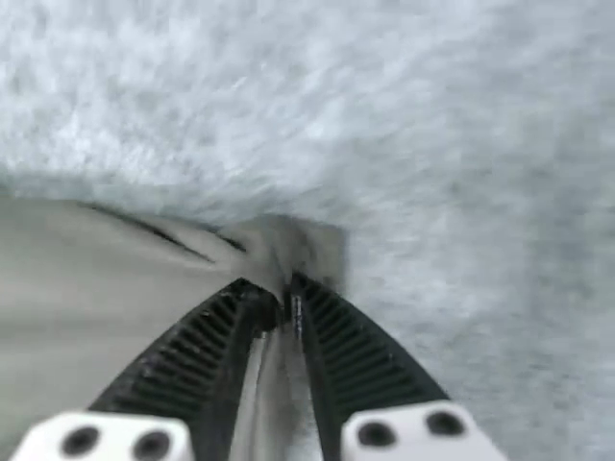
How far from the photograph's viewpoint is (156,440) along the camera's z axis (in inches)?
2.89

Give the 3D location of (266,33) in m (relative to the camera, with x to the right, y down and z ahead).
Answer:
(-0.008, -0.046, 0.105)

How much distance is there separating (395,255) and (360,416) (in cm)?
6.0

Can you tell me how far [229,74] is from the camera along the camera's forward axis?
10.9cm

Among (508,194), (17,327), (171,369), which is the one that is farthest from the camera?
(17,327)

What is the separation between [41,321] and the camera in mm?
137

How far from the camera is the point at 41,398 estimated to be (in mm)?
149

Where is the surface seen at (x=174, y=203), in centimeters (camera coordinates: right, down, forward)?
(-3.7, -0.6, 12.6)

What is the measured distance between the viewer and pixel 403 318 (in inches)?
5.43

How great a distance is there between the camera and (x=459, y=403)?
151 mm

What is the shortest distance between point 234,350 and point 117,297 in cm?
5.2

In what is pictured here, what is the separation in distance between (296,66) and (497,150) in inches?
2.19

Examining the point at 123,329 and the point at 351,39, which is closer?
the point at 351,39

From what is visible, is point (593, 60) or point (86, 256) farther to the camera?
point (86, 256)

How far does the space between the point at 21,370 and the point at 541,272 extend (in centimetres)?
16.6

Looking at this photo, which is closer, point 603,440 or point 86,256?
point 86,256

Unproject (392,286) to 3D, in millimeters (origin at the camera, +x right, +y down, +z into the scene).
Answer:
(28, 19, 133)

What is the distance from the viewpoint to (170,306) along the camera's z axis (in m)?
0.14

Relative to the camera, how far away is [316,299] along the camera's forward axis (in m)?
0.12

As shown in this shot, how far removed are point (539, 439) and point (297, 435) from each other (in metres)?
0.09

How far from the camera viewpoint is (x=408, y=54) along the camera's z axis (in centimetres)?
10.4

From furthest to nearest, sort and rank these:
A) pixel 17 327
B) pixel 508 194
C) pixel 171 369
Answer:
pixel 17 327 → pixel 508 194 → pixel 171 369

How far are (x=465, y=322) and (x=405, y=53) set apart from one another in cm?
8.2
